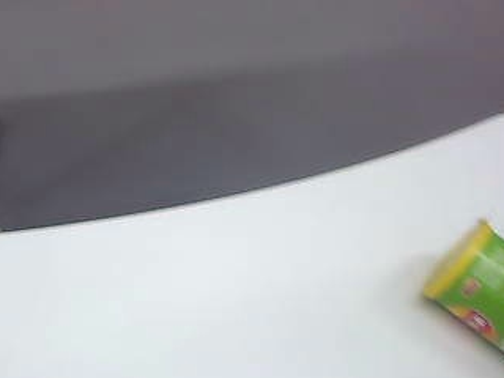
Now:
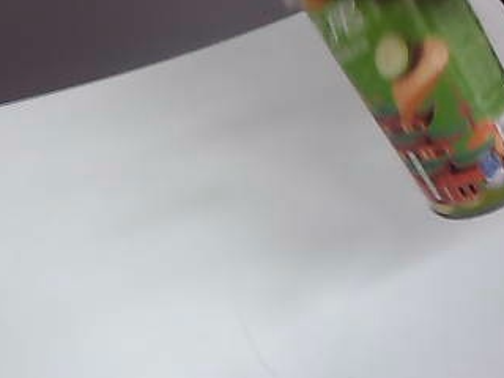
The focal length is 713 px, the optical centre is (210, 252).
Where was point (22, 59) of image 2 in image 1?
[121, 172]
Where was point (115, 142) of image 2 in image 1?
[216, 255]
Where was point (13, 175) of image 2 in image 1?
[125, 277]
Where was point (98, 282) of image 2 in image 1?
out of view
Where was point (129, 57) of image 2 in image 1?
[216, 177]
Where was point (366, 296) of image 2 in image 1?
out of view
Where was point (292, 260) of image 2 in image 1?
out of view
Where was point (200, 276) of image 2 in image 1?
out of view
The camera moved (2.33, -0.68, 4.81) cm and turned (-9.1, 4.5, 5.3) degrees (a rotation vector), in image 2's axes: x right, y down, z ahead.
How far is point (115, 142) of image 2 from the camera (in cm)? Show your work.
In image 1: (216, 255)
Lens distortion: small
Without the rotation = (216, 255) rotated by (9.1, -4.5, -5.3) degrees = (155, 143)
Parallax in x = 155 - 115 = 40 px
Pixels from centre = 155 - 210 = -55 px
Depth = (focal length · move right - pixels from centre · move ahead) / parallax = (713 · 2.33 - (-55) · 4.81) / 40 = (1661.29 - (-264.55)) / 40 = 1925.84 / 40 = 48.1 cm
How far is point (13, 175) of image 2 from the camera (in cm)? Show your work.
In image 1: (125, 277)
Lens distortion: small
Without the rotation = (125, 277) rotated by (9.1, -4.5, -5.3) degrees = (64, 174)
Parallax in x = 64 - 13 = 51 px
Pixels from centre = 64 - 210 = -146 px
Depth = (focal length · move right - pixels from centre · move ahead) / parallax = (713 · 2.33 - (-146) · 4.81) / 51 = (1661.29 - (-702.26)) / 51 = 2363.55 / 51 = 46.3 cm
